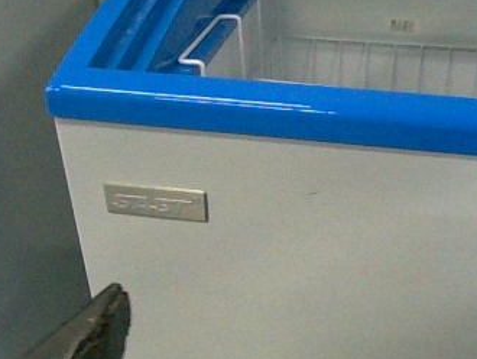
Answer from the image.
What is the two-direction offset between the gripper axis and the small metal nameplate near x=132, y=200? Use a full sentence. The alignment correction needed for the small metal nameplate near x=132, y=200 in the gripper's own frame is 11.0 cm left and 13.4 cm down.
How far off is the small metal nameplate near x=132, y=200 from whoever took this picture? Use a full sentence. The distance from the camera to the small metal nameplate near x=132, y=200 is 39.1 cm.
